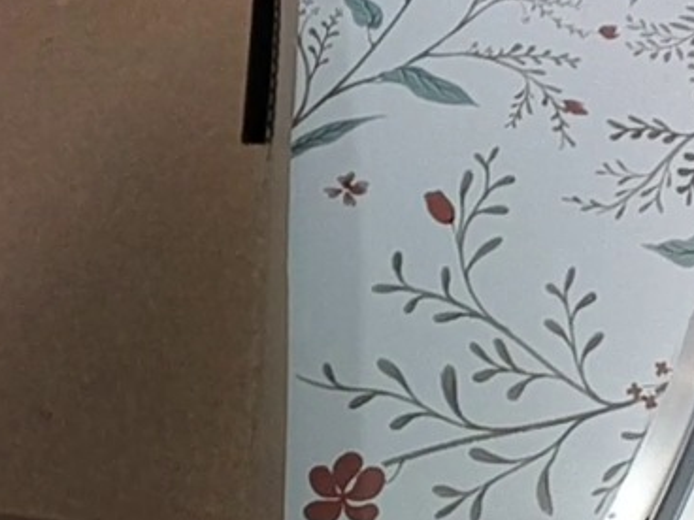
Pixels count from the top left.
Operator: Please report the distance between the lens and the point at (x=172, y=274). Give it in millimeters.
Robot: 92
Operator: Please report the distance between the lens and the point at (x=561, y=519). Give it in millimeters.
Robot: 139
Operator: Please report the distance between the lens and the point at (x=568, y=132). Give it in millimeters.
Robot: 189
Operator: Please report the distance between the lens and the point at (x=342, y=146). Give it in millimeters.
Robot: 184
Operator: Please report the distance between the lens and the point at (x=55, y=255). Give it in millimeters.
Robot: 94
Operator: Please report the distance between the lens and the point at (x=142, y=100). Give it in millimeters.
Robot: 109
